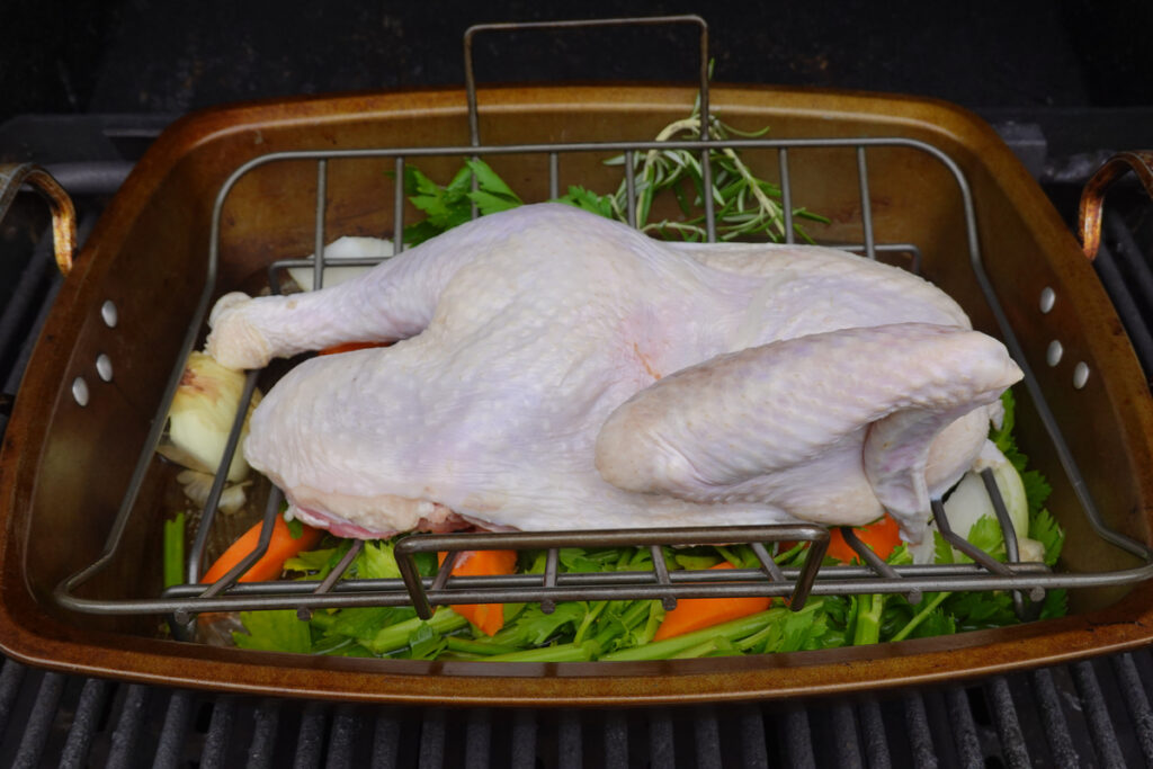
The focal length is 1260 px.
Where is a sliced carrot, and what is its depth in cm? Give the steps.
Position in the image: (269, 557)
Opposite edges: (200, 579), (323, 529)
Apparent span = √((323 - 200)² + (579 - 529)²) = 133 px
True span ≈ 6.2 cm
Distance from the camera = focal length × true span / apparent span = 1260 × 6.2 / 133 = 58.7 cm
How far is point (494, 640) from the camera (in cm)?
56.8
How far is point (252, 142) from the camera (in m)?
0.652
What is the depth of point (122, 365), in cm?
59.3
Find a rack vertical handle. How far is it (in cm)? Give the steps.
Position in the image: (580, 26)
Opposite edges: (465, 64), (707, 42)
Apparent span = √((707 - 465)² + (64 - 42)²) = 243 px
True span ≈ 12.0 cm
Distance from the camera = focal length × true span / apparent span = 1260 × 12.0 / 243 = 62.2 cm
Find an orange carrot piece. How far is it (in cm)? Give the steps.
Position in the image: (708, 613)
Opposite edges: (657, 628), (770, 597)
Apparent span = √((770 - 657)² + (628 - 597)²) = 117 px
True span ≈ 5.3 cm
Distance from the camera = focal length × true span / apparent span = 1260 × 5.3 / 117 = 57.1 cm
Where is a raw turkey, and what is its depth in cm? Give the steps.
Position in the image: (617, 383)
Opposite edges: (207, 348), (1009, 383)
Apparent span = √((1009 - 207)² + (383 - 348)²) = 803 px
True span ≈ 34.1 cm
Distance from the camera = focal length × true span / apparent span = 1260 × 34.1 / 803 = 53.5 cm
